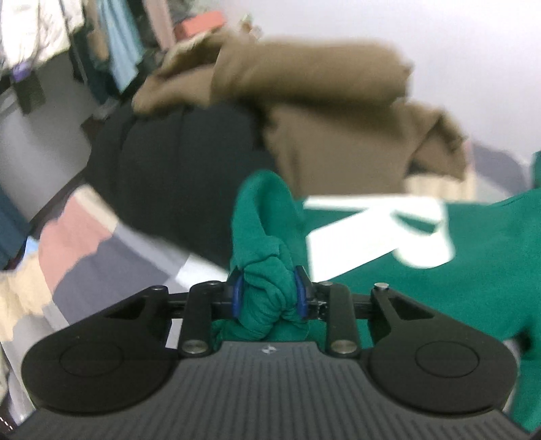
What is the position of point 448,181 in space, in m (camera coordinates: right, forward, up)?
(0.325, 0.381, 0.061)

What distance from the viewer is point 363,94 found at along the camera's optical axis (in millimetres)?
265

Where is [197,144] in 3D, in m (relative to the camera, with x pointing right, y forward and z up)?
(-0.090, 0.296, 0.087)

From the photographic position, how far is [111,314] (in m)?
0.07

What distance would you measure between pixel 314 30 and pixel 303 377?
172.1cm

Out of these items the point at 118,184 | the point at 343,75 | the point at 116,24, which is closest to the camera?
the point at 343,75

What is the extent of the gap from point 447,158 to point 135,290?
558 millimetres

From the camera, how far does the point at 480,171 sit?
386 millimetres

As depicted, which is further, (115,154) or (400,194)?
(115,154)

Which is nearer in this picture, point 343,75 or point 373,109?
point 343,75

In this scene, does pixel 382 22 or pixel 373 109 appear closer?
pixel 373 109

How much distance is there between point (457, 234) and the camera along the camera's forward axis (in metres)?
0.26

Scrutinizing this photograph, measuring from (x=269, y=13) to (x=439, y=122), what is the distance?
1.53 metres

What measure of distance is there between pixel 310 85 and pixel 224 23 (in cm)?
171.0

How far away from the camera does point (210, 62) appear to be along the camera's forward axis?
1.386ft

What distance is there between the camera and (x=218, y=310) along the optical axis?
0.10m

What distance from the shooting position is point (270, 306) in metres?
0.12

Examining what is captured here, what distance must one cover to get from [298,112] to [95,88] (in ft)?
4.79

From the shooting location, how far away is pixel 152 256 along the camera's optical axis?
34.2 cm

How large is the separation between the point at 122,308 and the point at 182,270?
0.26 m

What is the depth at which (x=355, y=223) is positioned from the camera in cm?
24.9

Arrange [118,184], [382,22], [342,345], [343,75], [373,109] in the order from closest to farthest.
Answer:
[342,345], [343,75], [373,109], [118,184], [382,22]

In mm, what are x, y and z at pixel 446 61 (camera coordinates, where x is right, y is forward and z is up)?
(988, 970, 864)
